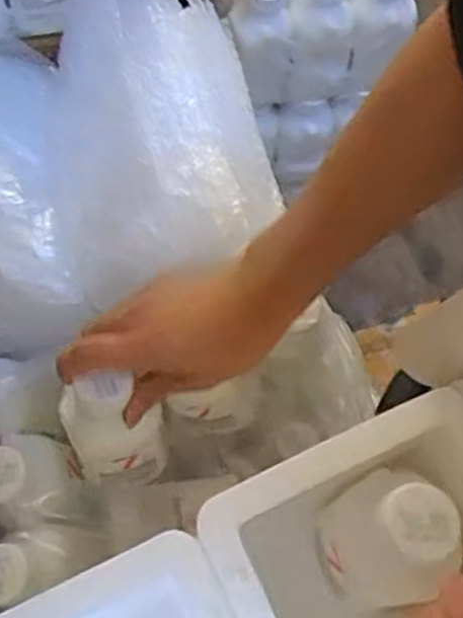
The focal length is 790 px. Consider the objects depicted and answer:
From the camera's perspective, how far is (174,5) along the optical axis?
0.655 meters

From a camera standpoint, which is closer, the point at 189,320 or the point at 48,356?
the point at 189,320

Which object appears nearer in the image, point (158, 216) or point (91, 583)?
point (91, 583)

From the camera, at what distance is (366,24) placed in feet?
2.601

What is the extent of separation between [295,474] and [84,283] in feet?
0.816

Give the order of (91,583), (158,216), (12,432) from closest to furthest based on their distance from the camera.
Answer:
(91,583) < (158,216) < (12,432)

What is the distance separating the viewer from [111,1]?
0.629 metres

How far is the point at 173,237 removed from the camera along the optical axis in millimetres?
580

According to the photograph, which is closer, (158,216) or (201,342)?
(201,342)

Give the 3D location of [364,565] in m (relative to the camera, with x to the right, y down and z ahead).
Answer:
(0.075, 0.144, 0.478)

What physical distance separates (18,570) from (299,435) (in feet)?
1.015

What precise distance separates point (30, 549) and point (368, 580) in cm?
24.2

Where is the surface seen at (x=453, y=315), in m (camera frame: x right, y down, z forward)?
(0.117, 0.002, 0.431)

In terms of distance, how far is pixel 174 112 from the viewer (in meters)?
0.590

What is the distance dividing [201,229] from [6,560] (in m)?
0.268

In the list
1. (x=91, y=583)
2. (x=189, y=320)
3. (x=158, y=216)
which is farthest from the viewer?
(x=158, y=216)

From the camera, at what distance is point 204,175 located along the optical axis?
0.577 meters

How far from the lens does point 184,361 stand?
504 mm

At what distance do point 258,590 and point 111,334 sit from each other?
0.576 feet

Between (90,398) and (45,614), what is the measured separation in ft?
0.492

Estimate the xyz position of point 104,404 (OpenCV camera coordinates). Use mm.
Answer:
(-83, 61, 524)

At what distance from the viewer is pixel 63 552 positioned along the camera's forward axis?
0.581 metres

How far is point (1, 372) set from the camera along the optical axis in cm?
62.4
